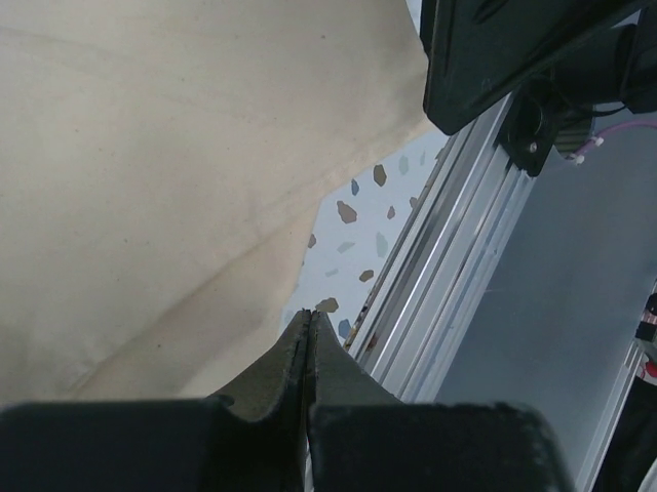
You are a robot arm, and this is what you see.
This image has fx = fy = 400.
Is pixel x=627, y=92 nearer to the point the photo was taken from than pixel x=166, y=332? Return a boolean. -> False
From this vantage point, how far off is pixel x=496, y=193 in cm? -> 37.8 centimeters.
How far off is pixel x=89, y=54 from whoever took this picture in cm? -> 13.0 centimeters.
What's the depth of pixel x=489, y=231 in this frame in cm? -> 38.0 centimeters.
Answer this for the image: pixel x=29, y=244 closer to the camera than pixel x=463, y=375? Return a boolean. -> True
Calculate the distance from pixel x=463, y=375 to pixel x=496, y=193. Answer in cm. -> 18.0 centimeters.
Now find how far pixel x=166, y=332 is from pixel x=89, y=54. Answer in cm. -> 10.2 centimeters.
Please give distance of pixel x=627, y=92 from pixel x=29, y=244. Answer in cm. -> 40.8 centimeters.
